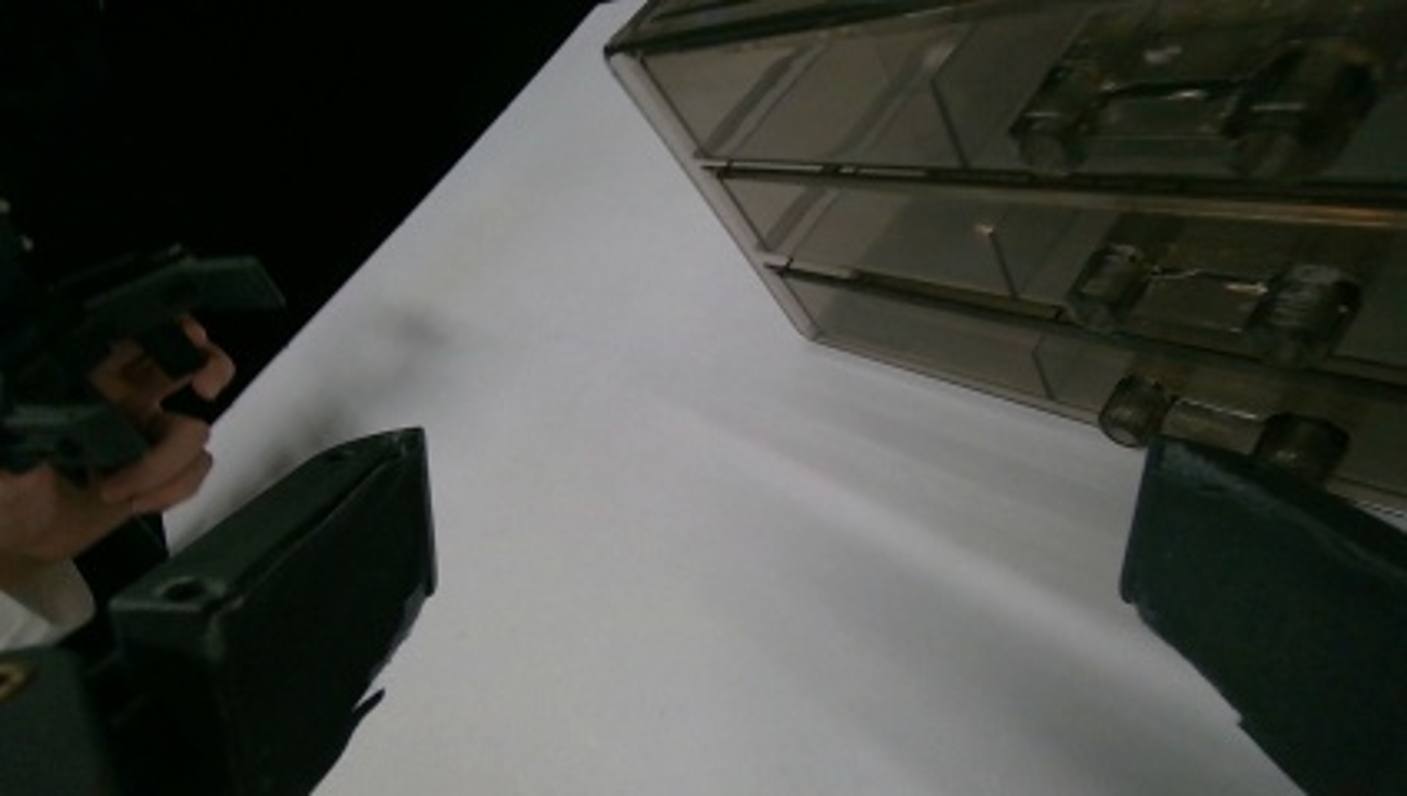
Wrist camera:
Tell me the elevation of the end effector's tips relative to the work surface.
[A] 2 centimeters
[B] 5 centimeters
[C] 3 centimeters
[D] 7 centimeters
[D] 7 centimeters
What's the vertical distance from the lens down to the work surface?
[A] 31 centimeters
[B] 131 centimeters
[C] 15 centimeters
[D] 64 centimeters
[C] 15 centimeters
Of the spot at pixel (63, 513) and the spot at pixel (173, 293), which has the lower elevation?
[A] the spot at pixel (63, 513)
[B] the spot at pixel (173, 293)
[A] the spot at pixel (63, 513)
